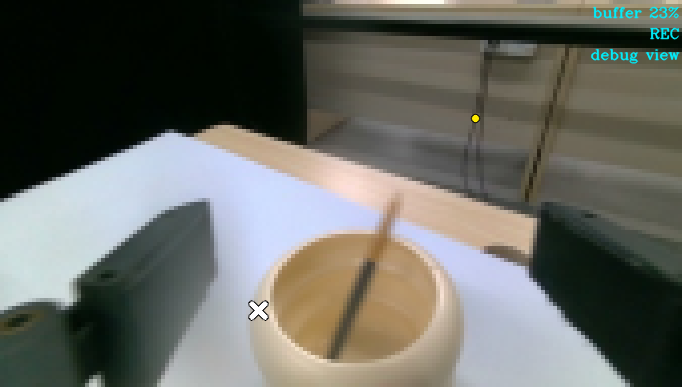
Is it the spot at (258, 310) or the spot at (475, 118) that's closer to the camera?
the spot at (258, 310)

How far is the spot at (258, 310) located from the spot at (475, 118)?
142 cm

